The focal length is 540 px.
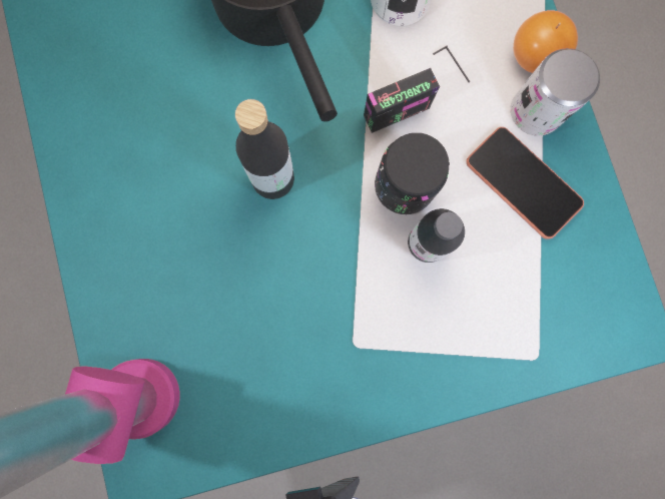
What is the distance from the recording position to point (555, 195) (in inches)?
29.58

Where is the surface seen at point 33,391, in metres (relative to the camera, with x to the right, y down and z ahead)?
(-0.801, 0.380, 1.427)

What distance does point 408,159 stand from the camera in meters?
0.657

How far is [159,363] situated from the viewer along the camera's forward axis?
712 mm

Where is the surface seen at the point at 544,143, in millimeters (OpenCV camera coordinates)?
(296, -148, 773)

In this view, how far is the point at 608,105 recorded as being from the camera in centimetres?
156.3

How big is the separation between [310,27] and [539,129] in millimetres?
352

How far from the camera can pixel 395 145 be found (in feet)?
2.163

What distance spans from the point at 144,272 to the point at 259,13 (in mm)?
375

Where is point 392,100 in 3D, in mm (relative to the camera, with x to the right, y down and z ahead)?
(76, -190, 700)

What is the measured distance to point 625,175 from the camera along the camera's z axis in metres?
1.535

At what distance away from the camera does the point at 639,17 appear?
5.258 ft

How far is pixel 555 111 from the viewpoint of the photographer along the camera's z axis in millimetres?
687

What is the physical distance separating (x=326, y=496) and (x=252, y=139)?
0.359 metres

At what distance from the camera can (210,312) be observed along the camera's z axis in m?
0.733
